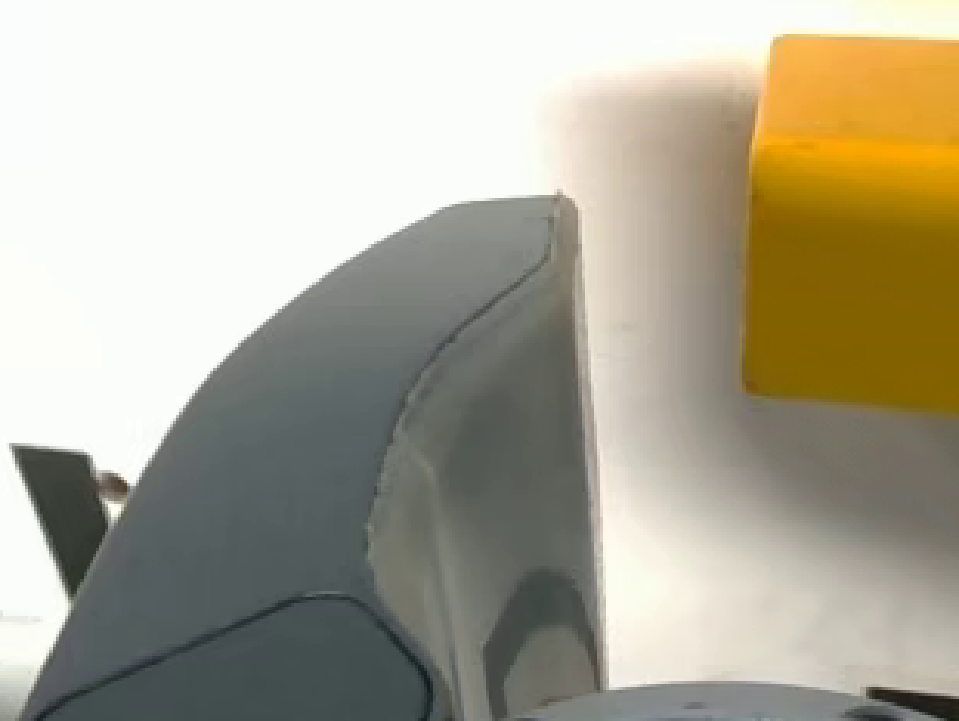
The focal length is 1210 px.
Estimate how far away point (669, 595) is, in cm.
25.2
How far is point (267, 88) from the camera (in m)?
0.209
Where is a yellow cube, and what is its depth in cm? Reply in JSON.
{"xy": [911, 221], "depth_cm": 15.3}
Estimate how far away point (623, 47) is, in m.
0.192
